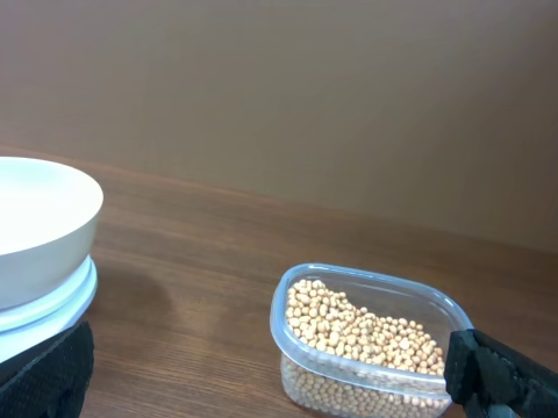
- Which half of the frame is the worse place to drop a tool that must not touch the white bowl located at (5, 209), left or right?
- Left
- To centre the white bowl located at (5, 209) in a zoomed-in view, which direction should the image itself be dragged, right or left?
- Right
